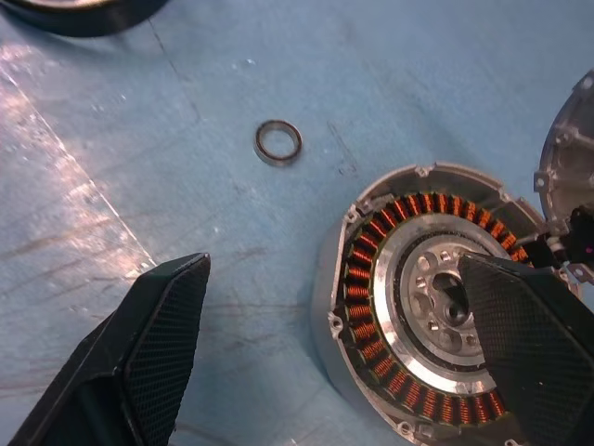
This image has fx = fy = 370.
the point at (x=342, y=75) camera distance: 0.19 meters.
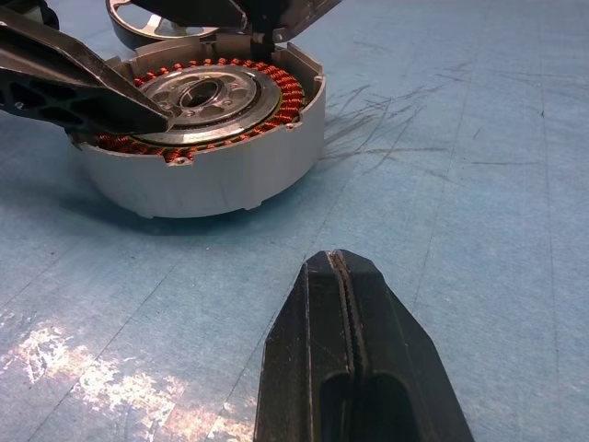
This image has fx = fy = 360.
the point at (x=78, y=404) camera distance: 0.09 meters.
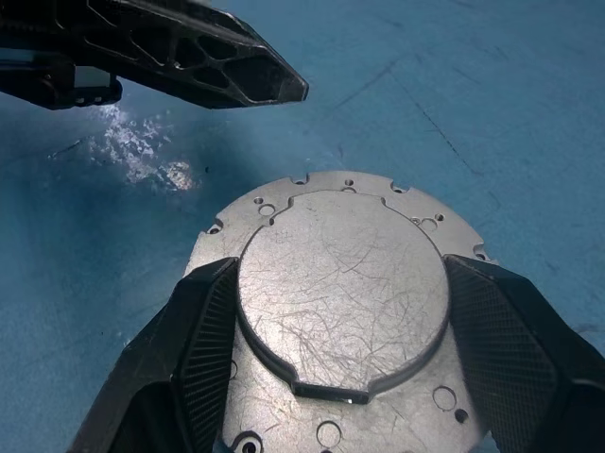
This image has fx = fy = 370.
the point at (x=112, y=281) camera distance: 0.14 meters.
